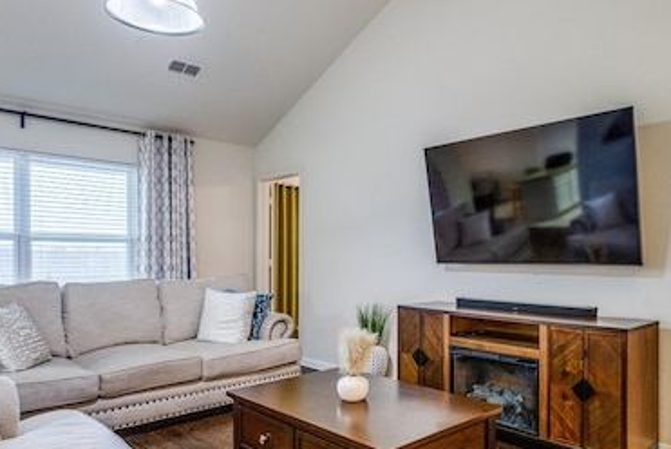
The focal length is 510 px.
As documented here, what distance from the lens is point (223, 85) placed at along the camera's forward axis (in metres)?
5.07

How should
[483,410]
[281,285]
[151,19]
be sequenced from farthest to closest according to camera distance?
[281,285]
[151,19]
[483,410]

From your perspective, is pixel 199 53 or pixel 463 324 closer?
pixel 463 324

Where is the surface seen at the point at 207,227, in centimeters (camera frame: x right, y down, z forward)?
(-135, 6, 586)

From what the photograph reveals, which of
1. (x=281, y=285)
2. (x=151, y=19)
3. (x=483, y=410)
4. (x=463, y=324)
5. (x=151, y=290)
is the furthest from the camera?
(x=281, y=285)

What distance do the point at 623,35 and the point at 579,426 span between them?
7.40 feet

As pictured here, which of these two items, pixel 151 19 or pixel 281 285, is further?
pixel 281 285

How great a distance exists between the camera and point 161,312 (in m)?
4.25

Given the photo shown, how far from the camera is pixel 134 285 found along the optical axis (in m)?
4.29

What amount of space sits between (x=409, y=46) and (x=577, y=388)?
3.01 meters

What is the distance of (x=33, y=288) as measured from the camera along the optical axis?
3.87 meters

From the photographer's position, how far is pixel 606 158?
2.68 meters

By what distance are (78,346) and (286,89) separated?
295 centimetres

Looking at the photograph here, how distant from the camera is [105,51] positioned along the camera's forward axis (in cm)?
443

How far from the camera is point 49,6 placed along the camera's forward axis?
3.96 metres

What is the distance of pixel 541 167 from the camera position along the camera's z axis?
3029 mm

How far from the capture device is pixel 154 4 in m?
2.70

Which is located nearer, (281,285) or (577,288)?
(577,288)

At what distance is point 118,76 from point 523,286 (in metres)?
3.75

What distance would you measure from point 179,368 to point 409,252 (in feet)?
6.31

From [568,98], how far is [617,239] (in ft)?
3.27

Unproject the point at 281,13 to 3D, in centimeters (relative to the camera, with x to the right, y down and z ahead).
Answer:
(-39, -167, 435)

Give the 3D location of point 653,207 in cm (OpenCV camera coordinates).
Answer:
(181, -10, 264)
